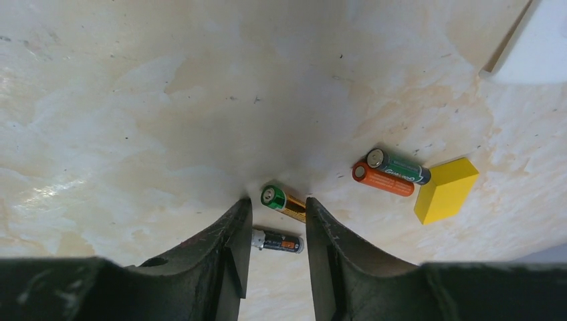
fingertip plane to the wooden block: 13 mm.
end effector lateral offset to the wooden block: 97 mm to the right.
